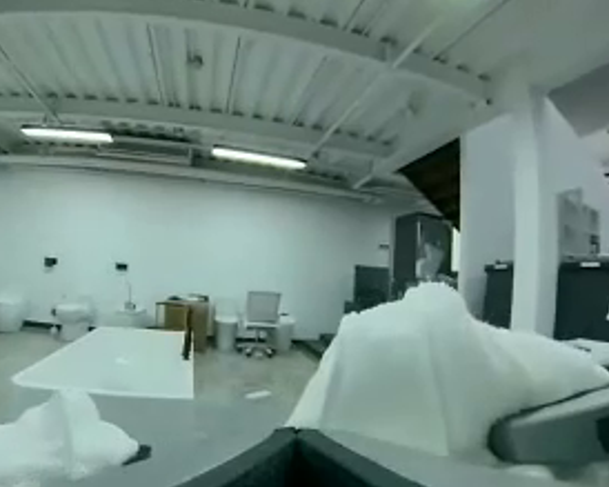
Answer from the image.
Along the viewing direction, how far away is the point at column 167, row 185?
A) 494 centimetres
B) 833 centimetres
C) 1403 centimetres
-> A
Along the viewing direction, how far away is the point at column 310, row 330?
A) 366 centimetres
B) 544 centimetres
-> B
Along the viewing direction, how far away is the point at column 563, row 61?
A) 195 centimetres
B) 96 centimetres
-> A
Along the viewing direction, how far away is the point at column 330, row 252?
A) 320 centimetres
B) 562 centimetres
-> B
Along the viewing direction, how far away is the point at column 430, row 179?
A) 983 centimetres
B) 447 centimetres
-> B
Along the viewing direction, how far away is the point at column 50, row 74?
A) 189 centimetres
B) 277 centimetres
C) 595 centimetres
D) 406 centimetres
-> B
